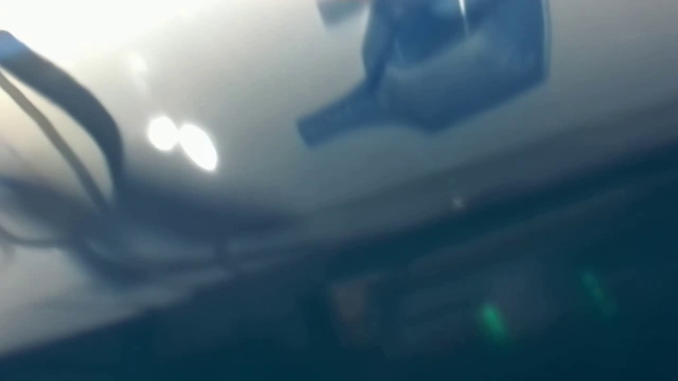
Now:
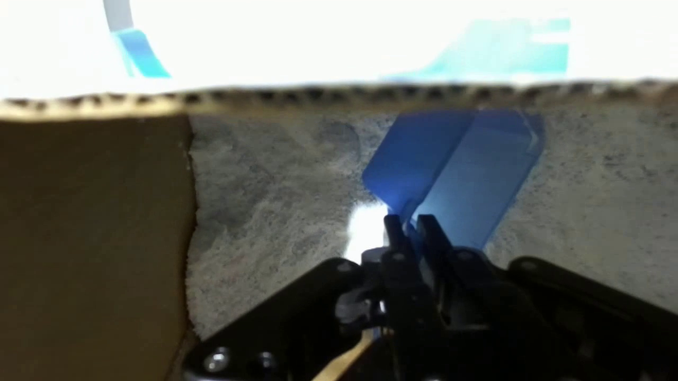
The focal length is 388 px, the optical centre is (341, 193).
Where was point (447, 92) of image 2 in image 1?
moved
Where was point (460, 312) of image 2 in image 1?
on the gripper
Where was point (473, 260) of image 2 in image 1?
on the gripper
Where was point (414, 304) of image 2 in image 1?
on the gripper
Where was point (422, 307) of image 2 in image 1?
on the gripper
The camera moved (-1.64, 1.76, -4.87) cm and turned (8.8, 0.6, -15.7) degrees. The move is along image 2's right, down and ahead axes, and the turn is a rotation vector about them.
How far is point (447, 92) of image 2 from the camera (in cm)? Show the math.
In image 1: it moved, so can't triangulate
Estimated depth ≈ 4.7 cm
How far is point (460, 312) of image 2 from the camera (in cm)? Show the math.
In image 1: it moves with the camera, so can't triangulate
Estimated depth ≈ 11.8 cm
